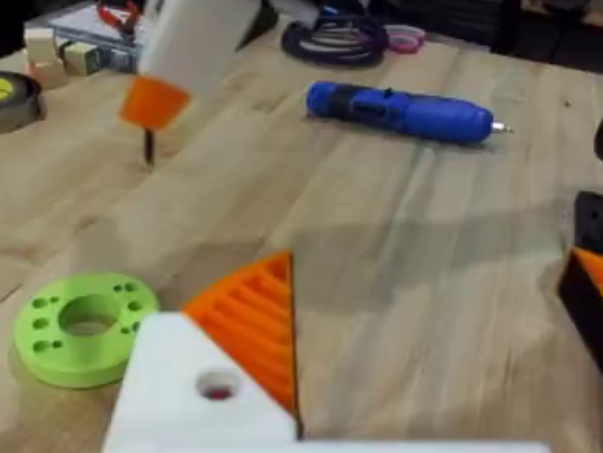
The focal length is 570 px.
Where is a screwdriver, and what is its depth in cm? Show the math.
Pixel: (444, 119)
Edge pixels: (308, 100), (511, 129)
Span in the image = √((511 − 308)² + (129 − 100)²) = 205 px
Physical span ≈ 23.9 cm
Distance = focal length × physical span ÷ span in the image = 570 × 23.9 ÷ 205 = 66.5 cm
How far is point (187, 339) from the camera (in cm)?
14.4
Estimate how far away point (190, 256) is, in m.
0.444
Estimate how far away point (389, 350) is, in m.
0.382
